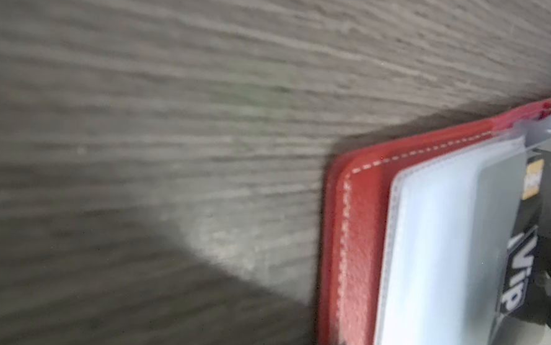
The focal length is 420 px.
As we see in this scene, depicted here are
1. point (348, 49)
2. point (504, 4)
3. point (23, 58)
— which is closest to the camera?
point (23, 58)

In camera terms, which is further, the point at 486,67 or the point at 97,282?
the point at 486,67

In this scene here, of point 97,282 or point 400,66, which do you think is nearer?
point 97,282

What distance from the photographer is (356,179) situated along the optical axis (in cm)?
8.0

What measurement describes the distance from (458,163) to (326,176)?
0.117 ft

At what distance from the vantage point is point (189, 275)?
0.069m

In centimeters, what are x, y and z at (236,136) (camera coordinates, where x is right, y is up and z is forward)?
(-0.6, 0.6, 6.5)

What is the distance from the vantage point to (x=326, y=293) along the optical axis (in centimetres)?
8.7

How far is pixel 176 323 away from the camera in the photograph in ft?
0.230

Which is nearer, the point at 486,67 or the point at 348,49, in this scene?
the point at 348,49

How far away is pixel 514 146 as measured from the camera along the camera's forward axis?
112 millimetres

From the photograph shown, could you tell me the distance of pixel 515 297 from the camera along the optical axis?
130mm

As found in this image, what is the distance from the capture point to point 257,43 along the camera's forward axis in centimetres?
6.2

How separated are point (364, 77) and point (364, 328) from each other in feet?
0.168

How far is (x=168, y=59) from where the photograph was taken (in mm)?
55

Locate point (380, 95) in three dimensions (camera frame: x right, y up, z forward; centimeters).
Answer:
(2.2, 1.5, 8.3)

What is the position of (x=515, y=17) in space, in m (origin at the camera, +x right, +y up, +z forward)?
(0.067, 0.040, 0.108)

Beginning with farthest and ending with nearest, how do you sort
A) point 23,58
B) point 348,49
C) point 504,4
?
point 504,4 > point 348,49 > point 23,58

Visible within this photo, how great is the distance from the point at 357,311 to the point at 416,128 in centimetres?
4.1

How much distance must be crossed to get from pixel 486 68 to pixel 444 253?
0.048 meters

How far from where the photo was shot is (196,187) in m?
0.064

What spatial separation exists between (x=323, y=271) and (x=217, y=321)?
0.024 m

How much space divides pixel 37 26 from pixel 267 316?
0.060 metres
